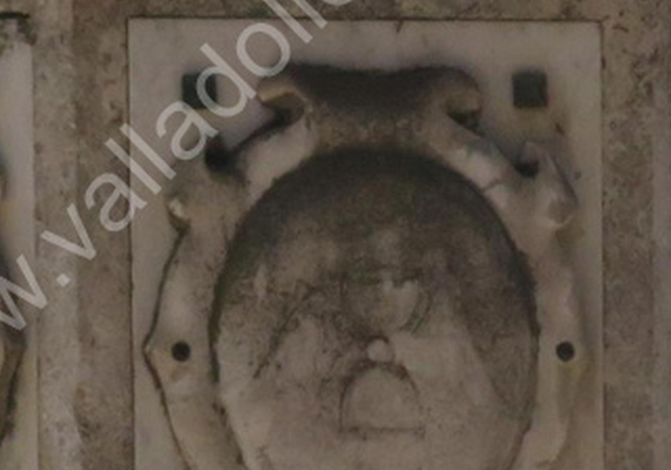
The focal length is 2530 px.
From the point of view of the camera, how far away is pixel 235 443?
2858 mm

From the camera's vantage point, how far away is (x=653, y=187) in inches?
117

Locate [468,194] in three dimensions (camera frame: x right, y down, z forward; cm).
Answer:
(15, -5, 288)

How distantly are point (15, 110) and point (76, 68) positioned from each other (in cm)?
10

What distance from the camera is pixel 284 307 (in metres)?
2.84

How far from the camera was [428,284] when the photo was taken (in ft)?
9.41

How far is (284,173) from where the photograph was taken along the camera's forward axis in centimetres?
285

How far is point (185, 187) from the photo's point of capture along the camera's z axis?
284 cm

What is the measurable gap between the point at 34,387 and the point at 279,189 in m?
0.36

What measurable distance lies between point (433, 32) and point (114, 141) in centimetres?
39

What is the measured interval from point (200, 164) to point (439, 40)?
0.32 metres

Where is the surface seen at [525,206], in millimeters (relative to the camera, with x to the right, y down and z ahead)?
(216, -32, 2891)

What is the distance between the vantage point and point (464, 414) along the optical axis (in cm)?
288

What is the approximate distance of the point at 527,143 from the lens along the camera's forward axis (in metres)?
2.92

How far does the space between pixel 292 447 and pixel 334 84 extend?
413 mm

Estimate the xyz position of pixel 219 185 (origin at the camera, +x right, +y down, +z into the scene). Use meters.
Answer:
(-0.13, -0.06, 2.85)

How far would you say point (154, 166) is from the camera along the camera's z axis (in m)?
2.85

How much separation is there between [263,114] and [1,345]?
15.6 inches
